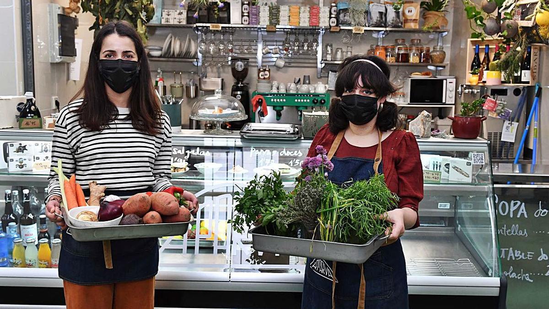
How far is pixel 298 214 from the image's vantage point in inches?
66.8

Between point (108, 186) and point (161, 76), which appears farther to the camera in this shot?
point (161, 76)

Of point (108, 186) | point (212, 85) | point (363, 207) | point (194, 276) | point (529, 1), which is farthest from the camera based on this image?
point (212, 85)

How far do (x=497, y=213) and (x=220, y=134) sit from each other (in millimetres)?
1743

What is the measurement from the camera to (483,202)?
2.73 metres

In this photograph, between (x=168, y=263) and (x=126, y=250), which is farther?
(x=168, y=263)

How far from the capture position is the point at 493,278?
8.32 ft

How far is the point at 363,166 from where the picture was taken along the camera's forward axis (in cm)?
190

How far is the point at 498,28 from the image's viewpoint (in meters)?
3.97

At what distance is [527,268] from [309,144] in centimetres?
153

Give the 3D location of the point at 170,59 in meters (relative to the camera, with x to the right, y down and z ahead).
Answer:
(-1.33, -1.21, 6.71)

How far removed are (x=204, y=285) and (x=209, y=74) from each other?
16.1 ft

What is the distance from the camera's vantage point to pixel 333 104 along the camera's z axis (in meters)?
2.03

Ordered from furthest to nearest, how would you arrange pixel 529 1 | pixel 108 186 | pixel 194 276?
pixel 529 1 → pixel 194 276 → pixel 108 186

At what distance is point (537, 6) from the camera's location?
3660mm

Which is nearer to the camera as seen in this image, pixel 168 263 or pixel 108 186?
pixel 108 186

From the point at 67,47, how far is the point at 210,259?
3.59 metres

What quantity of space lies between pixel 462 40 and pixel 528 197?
3885mm

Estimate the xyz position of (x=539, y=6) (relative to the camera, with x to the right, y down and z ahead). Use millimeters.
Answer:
(1873, -1044, 3699)

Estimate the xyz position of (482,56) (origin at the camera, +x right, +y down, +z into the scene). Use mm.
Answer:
(2464, -1160, 6203)

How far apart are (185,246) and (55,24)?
340cm

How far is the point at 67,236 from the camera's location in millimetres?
1890

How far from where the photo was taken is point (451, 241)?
2916 millimetres
